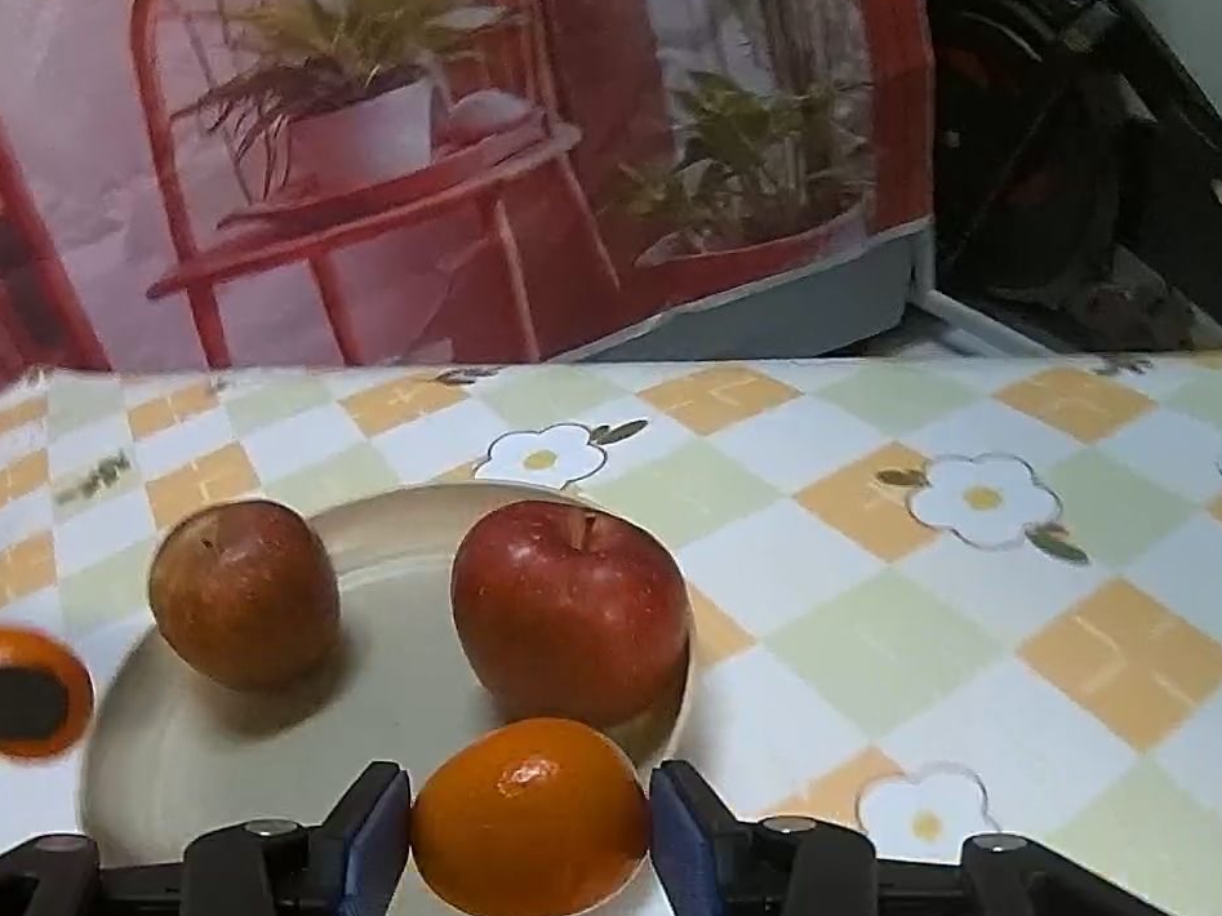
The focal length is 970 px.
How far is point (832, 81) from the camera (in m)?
1.005
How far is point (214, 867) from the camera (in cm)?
8.7
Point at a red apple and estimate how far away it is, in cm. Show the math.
Position in the image: (568, 607)
Edges: (452, 594), (688, 630)
Size in the image = √((688 - 452)² + (630 - 594)²) = 239 px
Actual size ≈ 6.5 cm
Distance from the camera = focal length × actual size / size in the image = 970 × 6.5 / 239 = 26.4 cm
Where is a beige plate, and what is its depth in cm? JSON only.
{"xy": [181, 757], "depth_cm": 30.3}
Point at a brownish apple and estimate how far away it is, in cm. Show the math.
Position in the image: (245, 600)
Edges: (214, 506), (275, 689)
Size in the image = √((275 - 214)² + (689 - 506)²) = 193 px
Actual size ≈ 6.3 cm
Distance from the camera = focal length × actual size / size in the image = 970 × 6.3 / 193 = 31.7 cm
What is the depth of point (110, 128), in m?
0.750
